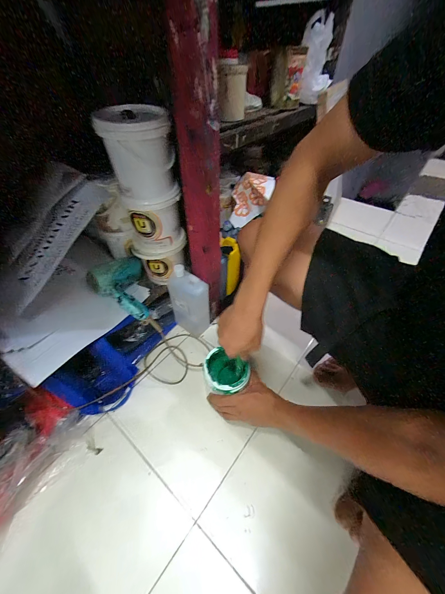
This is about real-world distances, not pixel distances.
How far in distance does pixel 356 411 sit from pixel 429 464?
93mm

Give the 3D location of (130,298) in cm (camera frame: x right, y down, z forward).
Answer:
(-21.9, 0.2, 55.3)

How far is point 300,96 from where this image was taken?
29.43 inches

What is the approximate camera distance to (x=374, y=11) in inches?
29.00

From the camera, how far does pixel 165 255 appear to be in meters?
0.534

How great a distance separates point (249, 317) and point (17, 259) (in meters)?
0.458

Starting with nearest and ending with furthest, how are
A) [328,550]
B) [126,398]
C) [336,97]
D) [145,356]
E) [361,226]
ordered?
[328,550], [126,398], [145,356], [336,97], [361,226]

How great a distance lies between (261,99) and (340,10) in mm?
305

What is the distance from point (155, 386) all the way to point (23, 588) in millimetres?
364

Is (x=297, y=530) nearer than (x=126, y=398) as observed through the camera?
Yes

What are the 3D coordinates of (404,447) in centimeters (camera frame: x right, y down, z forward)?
(18.9, 15.6, 24.1)

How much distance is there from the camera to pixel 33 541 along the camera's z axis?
16.53 inches

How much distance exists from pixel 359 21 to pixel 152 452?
1.344 metres

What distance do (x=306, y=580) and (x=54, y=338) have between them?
606 mm

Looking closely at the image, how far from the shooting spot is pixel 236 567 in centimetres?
39.1

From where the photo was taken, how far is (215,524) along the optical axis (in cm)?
43.1

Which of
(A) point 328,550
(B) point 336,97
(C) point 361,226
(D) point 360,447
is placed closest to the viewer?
(D) point 360,447

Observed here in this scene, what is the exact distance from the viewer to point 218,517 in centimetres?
43.7

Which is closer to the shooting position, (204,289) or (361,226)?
(204,289)

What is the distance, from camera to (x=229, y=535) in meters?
0.420

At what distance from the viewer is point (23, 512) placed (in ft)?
1.431

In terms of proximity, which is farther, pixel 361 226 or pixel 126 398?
pixel 361 226

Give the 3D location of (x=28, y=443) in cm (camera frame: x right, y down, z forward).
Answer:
(-37.4, 28.3, 44.9)
